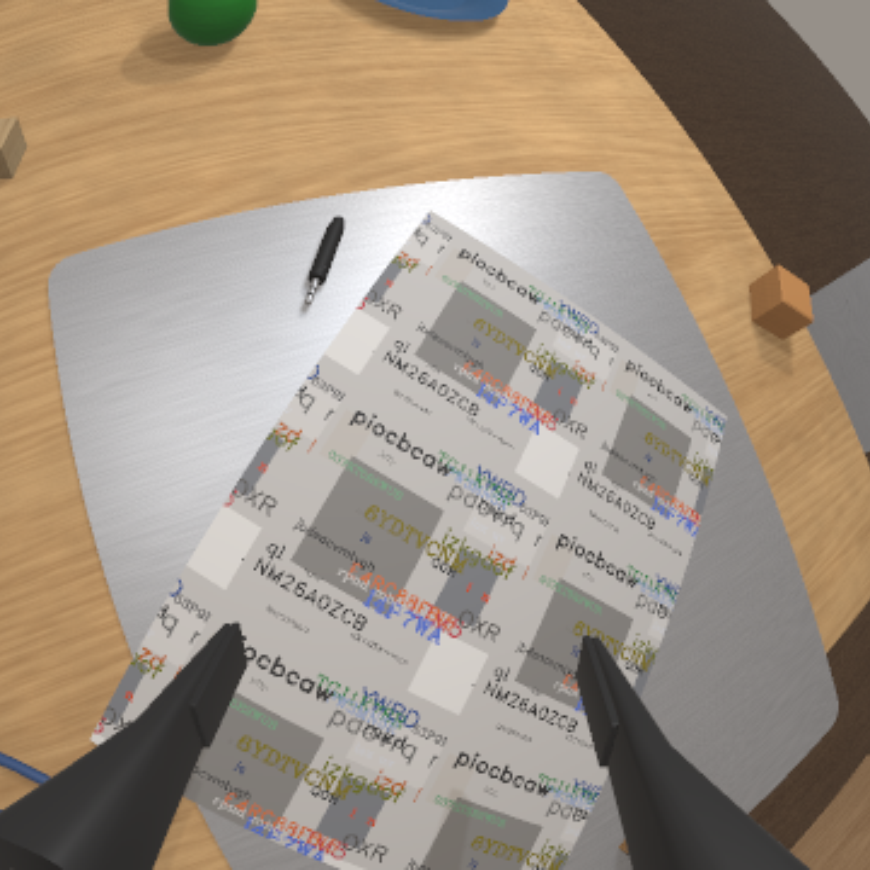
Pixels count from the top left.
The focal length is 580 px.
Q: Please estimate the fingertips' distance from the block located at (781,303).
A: 325 millimeters
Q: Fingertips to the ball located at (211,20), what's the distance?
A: 341 millimeters
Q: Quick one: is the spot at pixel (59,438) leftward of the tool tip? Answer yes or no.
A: yes
